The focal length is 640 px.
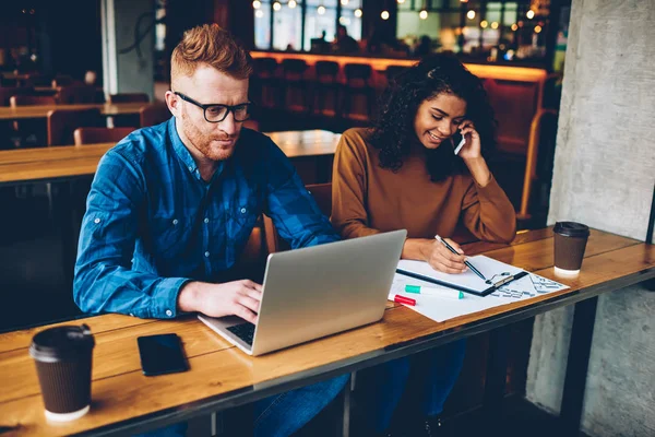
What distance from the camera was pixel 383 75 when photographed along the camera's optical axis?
10.1m

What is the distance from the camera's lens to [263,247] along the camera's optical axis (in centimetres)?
236

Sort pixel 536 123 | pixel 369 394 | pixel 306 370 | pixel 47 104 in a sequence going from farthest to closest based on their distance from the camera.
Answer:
pixel 47 104, pixel 536 123, pixel 369 394, pixel 306 370

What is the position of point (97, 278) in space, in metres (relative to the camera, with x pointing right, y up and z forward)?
(-0.51, -0.13, 1.43)

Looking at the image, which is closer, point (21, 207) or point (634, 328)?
point (634, 328)

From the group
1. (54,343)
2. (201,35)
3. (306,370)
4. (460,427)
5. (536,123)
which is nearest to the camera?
(54,343)

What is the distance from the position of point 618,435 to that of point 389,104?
149 cm

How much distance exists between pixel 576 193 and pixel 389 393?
1.11 metres

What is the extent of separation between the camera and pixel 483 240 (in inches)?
86.6

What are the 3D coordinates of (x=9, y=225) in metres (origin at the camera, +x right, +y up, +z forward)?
(-2.43, -0.05, 4.86)

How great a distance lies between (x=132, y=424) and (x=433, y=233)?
1488mm

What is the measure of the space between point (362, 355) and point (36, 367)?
1.94 ft

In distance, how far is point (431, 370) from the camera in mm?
1959

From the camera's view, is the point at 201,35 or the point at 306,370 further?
the point at 201,35

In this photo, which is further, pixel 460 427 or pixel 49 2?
pixel 49 2

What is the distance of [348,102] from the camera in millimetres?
10719

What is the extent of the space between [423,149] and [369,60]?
330 inches

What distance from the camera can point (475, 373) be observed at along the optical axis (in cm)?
268

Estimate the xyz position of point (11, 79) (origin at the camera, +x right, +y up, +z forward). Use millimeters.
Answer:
(-4733, 2085, 9547)

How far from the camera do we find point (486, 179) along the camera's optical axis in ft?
7.18

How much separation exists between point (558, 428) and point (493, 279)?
92 centimetres

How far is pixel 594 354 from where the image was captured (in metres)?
2.45

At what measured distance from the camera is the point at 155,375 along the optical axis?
3.79ft
